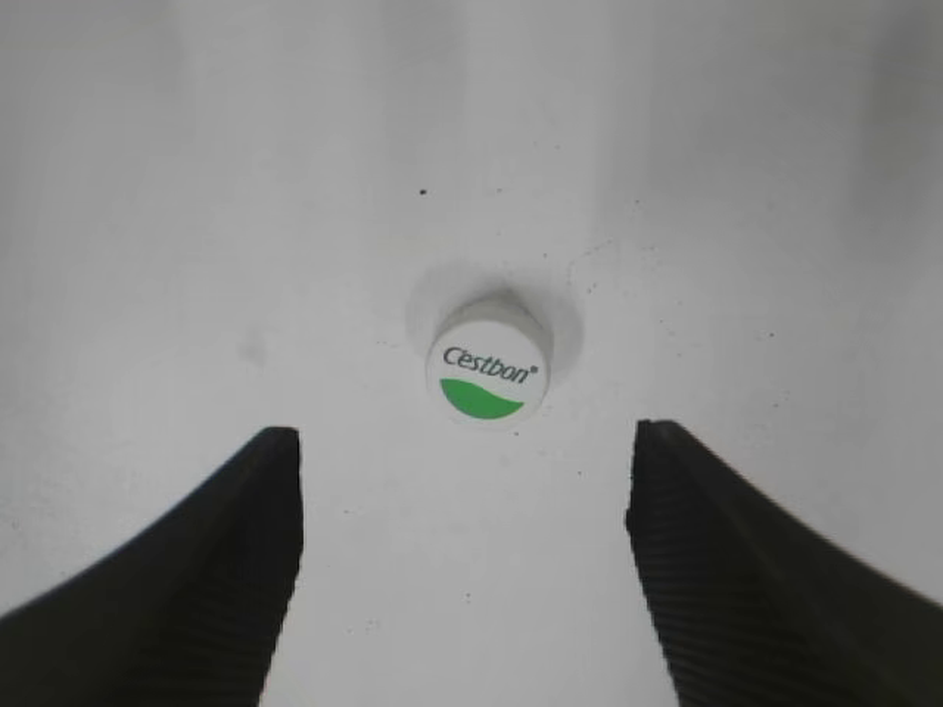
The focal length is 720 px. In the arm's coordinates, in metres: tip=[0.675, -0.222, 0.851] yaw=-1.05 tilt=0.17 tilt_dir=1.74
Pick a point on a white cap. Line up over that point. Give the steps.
White cap: at (489, 357)
Where the gripper would land: (504, 338)
Gap right in the image ≈ -0.003 m
Gap up in the image ≈ -0.006 m
Image right, in the arm's axes = (cos(yaw), sin(yaw)) = (cos(-1.05), sin(-1.05)) = (0.498, -0.867)
Image up, in the arm's axes = (-sin(yaw), cos(yaw)) = (0.867, 0.498)
Move = gap right × image right + gap up × image up = -0.003 × (0.498, -0.867) + (-0.006) × (0.867, 0.498) = (-0.007, 0.000) m
New position = tip + move = (0.675, -0.222) + (-0.007, 0.000) = (0.668, -0.222) m
Length of the move = √((-0.007)² + 0.000²) = 0.007 m
Lined up already (within 0.02 m)? 0.007 < 0.02, so yes
